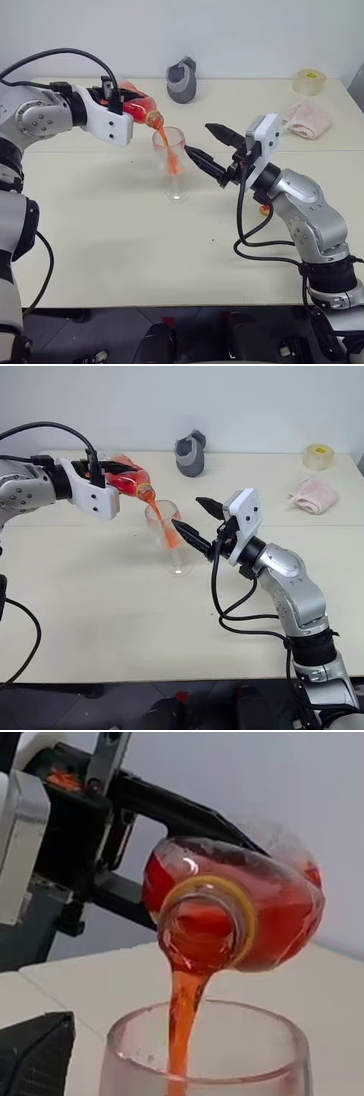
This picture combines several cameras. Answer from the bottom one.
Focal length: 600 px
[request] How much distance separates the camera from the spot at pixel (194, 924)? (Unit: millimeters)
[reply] 182
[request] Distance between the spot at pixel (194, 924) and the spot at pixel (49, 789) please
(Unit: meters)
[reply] 0.081
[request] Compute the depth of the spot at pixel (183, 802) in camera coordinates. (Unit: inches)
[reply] 9.3
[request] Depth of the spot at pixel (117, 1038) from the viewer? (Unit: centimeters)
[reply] 20.7
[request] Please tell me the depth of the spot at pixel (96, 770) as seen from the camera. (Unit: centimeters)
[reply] 22.8
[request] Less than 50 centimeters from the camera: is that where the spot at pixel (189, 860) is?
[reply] yes
